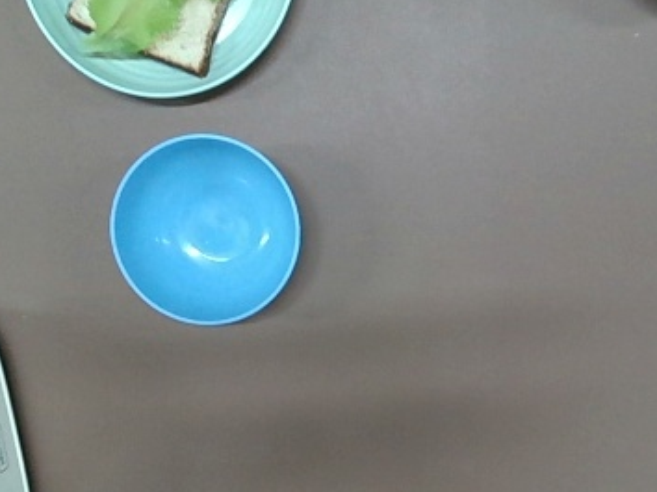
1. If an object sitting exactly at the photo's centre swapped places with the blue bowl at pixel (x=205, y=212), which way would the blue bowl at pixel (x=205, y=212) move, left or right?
right
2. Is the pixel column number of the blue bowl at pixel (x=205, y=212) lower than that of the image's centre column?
yes
